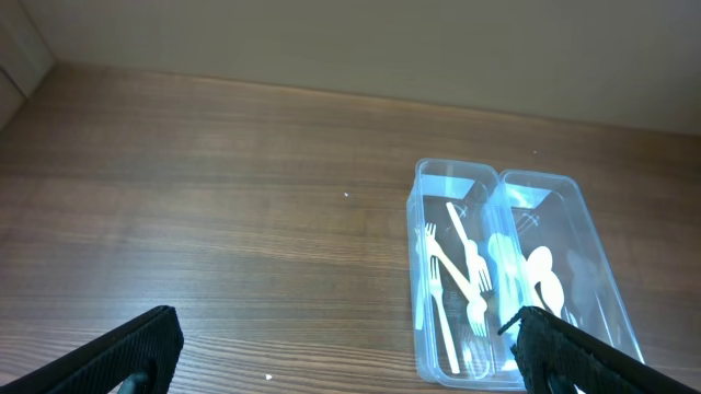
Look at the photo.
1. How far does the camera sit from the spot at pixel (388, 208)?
609 mm
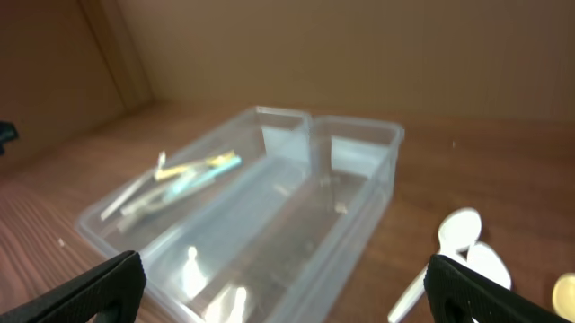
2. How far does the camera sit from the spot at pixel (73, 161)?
692 mm
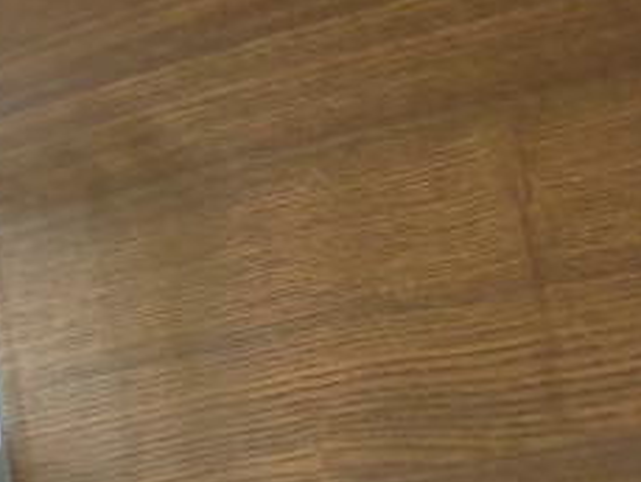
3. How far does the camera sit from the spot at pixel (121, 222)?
314 mm
